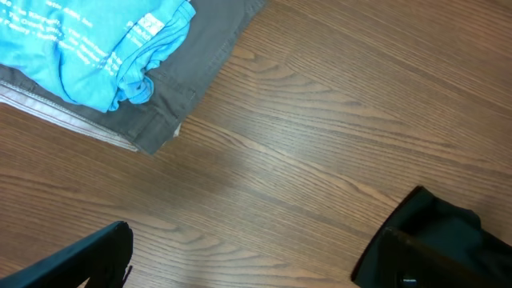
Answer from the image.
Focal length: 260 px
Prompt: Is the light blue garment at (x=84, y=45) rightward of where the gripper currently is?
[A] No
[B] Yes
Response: [A] No

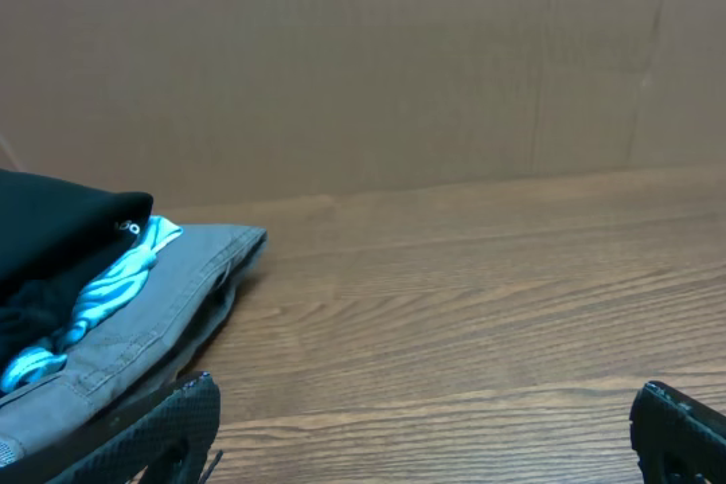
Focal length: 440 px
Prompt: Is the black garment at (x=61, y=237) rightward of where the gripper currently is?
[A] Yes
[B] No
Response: [B] No

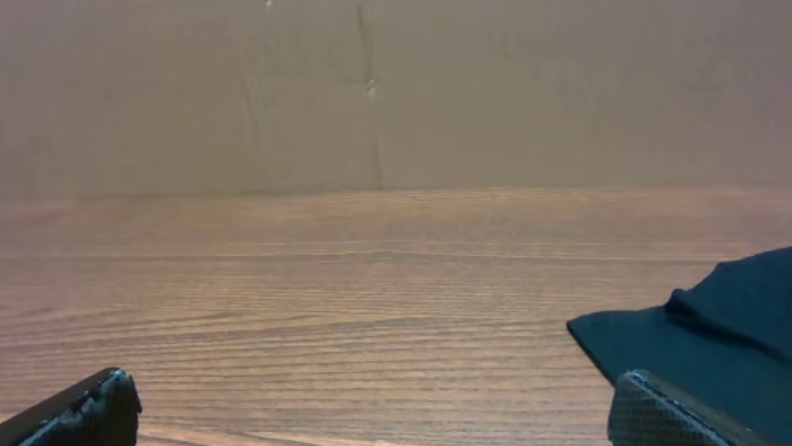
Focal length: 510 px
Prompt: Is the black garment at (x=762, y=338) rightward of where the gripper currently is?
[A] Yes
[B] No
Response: [A] Yes

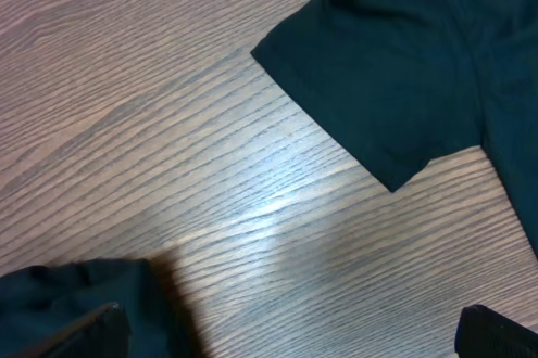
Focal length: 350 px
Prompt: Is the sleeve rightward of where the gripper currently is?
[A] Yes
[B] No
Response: [A] Yes

